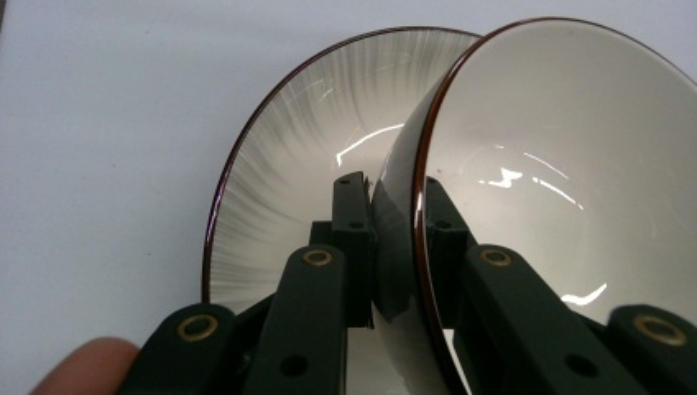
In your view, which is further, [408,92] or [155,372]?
[408,92]

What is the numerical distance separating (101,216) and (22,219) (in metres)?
0.020

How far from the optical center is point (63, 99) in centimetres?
12.0

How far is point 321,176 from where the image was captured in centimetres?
12.8

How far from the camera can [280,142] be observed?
0.369 feet

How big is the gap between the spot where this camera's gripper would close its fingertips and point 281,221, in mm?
32

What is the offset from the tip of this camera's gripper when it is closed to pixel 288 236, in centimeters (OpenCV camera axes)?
(-3.0, 1.1, 0.5)

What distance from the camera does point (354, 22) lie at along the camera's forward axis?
6.59 inches

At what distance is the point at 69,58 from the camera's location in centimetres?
12.5

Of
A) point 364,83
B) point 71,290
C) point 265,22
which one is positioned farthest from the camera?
point 265,22

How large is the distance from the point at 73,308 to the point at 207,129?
7.0cm

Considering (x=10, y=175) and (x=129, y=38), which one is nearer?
(x=10, y=175)

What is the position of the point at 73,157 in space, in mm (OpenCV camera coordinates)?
(-90, -13, 115)

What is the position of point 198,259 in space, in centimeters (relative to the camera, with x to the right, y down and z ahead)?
(-4.9, 2.0, 11.7)

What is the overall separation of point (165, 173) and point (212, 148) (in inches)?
0.72

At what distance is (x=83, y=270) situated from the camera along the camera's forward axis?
0.350 ft

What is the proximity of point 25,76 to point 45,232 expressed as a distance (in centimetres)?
5.5

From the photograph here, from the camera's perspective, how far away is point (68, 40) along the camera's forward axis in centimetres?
12.6

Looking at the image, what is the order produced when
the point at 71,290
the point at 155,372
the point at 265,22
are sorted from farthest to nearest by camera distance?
the point at 265,22
the point at 71,290
the point at 155,372

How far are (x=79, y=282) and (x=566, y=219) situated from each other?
164 millimetres

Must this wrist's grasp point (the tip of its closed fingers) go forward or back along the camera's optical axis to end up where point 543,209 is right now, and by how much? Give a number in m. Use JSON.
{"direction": "forward", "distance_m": 0.021}

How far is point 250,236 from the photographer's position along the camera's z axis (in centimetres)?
10.3

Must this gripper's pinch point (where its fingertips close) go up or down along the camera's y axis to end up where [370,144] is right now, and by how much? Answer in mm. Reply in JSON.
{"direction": "up", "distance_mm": 23}

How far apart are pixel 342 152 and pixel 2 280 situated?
0.109 meters

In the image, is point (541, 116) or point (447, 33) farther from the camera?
point (447, 33)

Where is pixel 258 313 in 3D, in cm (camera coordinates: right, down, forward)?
(-1.7, 2.2, 6.7)

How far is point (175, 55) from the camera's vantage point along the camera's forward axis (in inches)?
5.37
